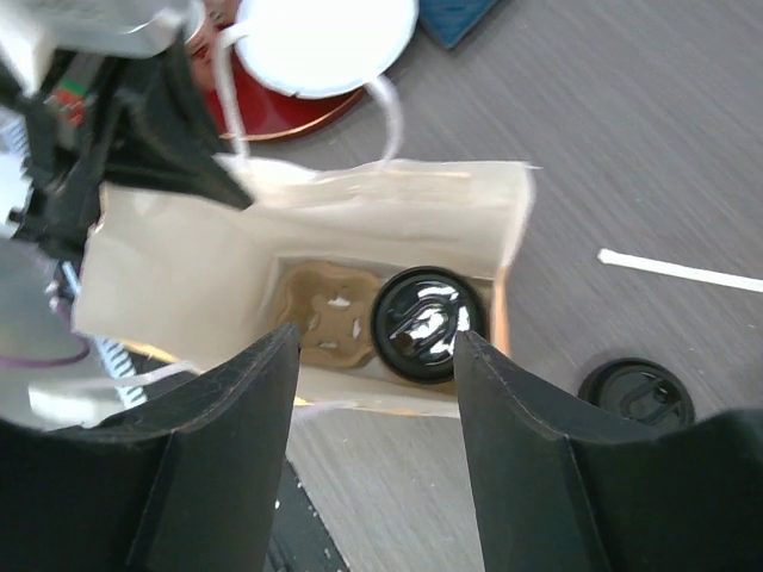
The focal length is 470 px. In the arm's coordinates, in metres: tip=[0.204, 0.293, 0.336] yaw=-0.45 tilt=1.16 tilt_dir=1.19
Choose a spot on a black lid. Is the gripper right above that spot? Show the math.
Black lid: pixel (637, 390)
Going straight down, the gripper lands at: (418, 384)
Error right in the picture ~ 0.177 m
Error up in the picture ~ 0.000 m
Picture right, in the arm's axes = (cos(yaw), sin(yaw)) = (cos(-0.45), sin(-0.45)) = (0.900, -0.435)
Picture up, in the arm's axes = (-sin(yaw), cos(yaw)) = (0.435, 0.900)
Move = error right * picture right + error up * picture up = 0.177 * (0.900, -0.435) + 0.000 * (0.435, 0.900) = (0.159, -0.077) m
Target = tip + move = (0.204, 0.293) + (0.159, -0.077) = (0.363, 0.216) m
Distance to move = sqrt(0.159**2 + (-0.077)**2) = 0.177 m
Lined up (within 0.02 m)? 0.177 >= 0.02, so no
